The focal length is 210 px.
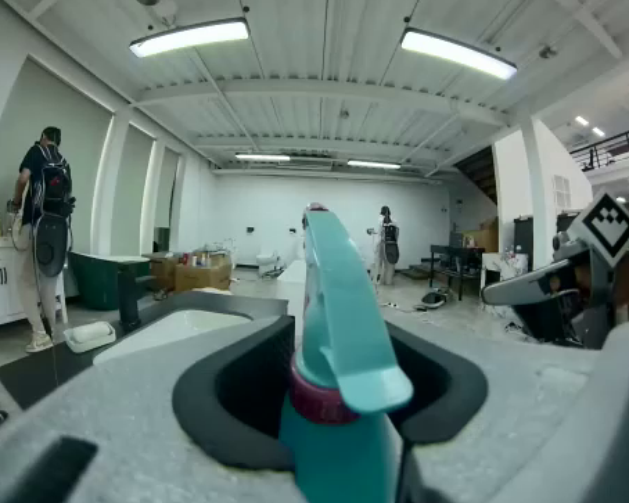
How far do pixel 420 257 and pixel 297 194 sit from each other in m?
3.637

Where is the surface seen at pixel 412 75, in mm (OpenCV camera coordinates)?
(1145, -2041, 1776)

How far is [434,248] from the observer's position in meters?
3.960

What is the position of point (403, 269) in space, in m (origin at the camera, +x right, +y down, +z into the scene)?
(2.367, 0.527, 5.350)

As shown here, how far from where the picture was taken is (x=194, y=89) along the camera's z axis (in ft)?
6.748

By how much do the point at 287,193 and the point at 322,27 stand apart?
12.874ft

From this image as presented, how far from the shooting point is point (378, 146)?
3.777 meters

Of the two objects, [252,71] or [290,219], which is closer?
[252,71]

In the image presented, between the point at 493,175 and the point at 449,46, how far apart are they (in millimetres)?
3882

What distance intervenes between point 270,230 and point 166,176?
263.8 cm

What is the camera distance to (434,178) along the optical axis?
481.6cm

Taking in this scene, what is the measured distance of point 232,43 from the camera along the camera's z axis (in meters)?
1.463

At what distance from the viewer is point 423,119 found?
8.871ft

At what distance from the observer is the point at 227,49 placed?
5.046 feet

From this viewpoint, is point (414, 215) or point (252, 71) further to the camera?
point (414, 215)

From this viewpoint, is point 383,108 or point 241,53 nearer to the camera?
point 241,53

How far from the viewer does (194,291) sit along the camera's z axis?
921 millimetres
